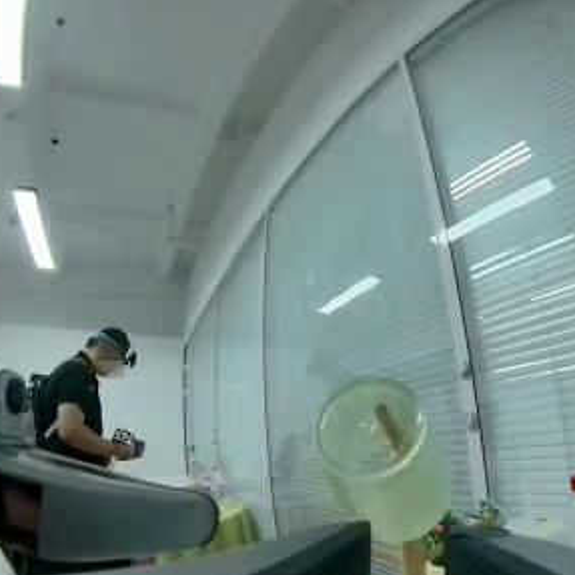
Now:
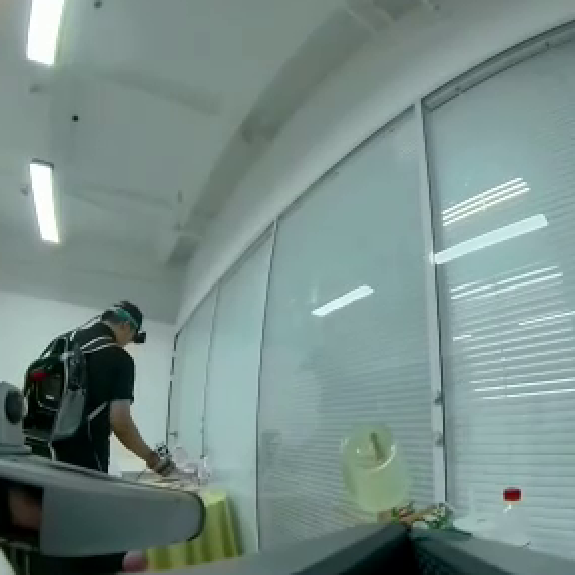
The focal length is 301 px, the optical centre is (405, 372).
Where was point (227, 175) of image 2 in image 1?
[215, 179]
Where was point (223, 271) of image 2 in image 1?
[221, 276]
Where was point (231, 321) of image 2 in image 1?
[233, 325]
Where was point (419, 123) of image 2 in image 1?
[406, 80]
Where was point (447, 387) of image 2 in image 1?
[477, 358]
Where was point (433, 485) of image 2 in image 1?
[472, 481]
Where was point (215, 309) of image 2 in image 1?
[217, 316]
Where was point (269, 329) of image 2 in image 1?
[270, 326]
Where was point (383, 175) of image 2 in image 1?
[374, 139]
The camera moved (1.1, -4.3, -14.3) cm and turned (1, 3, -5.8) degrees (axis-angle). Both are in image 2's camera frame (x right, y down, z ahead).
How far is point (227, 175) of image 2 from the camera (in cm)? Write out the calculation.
In image 1: (215, 179)
Lens distortion: too large to triangulate
Depth by eye ~ 238.9 cm
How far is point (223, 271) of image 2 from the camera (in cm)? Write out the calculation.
In image 1: (221, 276)
Lens distortion: too large to triangulate
Depth by eye ~ 225.4 cm
